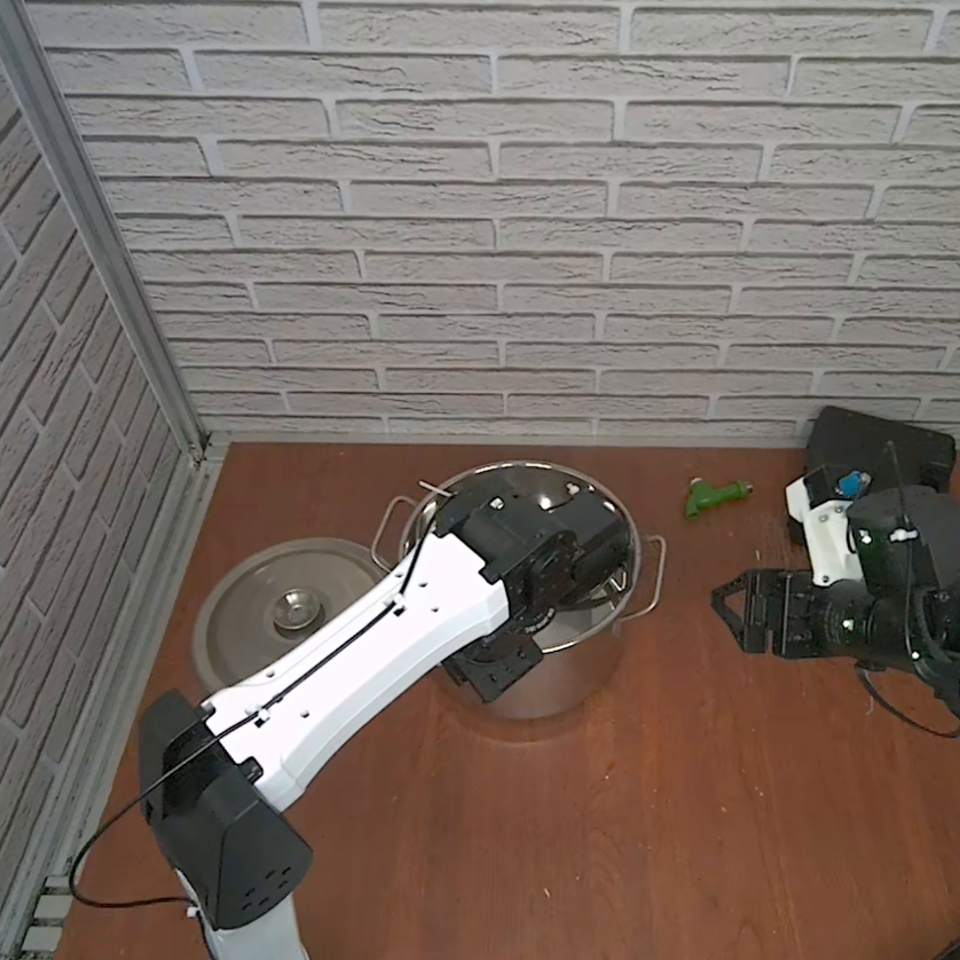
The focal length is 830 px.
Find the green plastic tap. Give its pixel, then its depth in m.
(701, 495), 1.155 m
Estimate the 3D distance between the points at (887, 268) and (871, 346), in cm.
12.2
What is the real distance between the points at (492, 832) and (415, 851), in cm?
8.1
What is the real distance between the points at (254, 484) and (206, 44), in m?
0.557
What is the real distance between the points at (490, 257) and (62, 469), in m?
0.560
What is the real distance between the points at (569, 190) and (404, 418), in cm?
43.4
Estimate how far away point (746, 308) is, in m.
1.091
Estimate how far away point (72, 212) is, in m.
0.952
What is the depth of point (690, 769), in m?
0.919
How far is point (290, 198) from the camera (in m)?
0.974
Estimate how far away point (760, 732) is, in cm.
95.0
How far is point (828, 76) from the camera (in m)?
0.869
